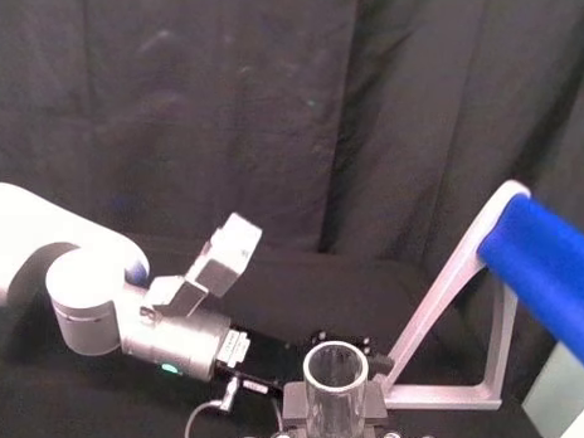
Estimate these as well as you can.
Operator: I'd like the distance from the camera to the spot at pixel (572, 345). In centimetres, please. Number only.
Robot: 35.1
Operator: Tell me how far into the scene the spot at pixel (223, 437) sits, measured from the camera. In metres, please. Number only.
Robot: 0.483
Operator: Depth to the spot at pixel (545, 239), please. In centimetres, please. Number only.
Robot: 40.8
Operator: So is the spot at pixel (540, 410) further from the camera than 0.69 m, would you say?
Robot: Yes
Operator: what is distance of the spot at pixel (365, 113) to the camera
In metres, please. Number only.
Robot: 0.794
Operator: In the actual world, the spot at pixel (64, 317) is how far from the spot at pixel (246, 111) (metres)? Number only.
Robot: 0.463
